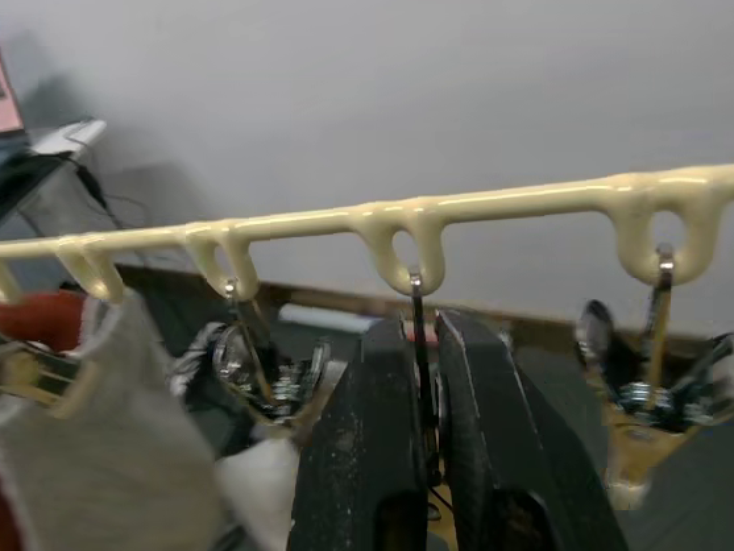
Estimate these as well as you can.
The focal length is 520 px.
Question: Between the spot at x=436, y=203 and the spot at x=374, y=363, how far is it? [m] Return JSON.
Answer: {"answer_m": 0.040}

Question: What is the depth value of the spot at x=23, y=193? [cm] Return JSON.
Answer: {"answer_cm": 90.2}

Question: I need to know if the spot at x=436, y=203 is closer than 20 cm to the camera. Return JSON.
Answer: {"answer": true}

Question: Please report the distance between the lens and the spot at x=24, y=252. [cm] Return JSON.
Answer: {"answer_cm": 16.6}

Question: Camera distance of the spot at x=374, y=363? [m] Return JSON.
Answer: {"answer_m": 0.078}

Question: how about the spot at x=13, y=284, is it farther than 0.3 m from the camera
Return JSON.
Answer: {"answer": false}

